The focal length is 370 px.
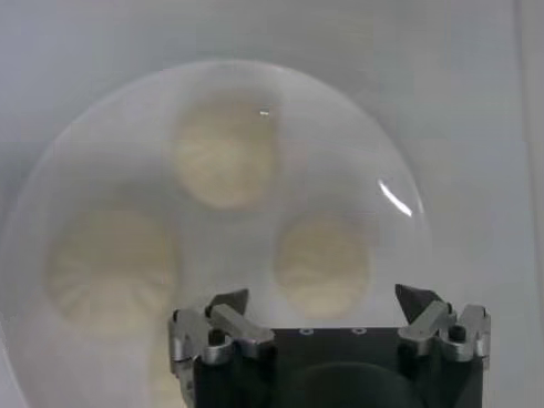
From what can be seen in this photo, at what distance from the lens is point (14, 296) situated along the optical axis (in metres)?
0.25

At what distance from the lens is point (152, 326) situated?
0.902 ft

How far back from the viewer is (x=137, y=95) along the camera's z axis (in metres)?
0.27

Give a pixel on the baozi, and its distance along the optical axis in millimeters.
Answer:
[322,265], 315 millimeters

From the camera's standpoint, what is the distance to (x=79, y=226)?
0.26 meters

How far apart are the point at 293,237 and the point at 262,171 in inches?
2.42

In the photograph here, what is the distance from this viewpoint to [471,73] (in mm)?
381

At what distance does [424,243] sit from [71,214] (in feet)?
0.95

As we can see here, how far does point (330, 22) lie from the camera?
34.1 cm

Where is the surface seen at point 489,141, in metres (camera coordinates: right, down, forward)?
(0.238, -0.069, 0.381)

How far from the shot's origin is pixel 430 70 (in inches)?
14.44

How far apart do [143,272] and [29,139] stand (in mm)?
120

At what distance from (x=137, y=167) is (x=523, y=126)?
0.41 m

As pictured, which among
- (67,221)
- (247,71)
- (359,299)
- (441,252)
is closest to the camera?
(67,221)

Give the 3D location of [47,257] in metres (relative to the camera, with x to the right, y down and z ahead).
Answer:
(-0.146, 0.035, 0.253)

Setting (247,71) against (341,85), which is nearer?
(247,71)

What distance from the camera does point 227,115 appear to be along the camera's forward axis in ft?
0.97

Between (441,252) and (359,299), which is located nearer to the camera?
(359,299)
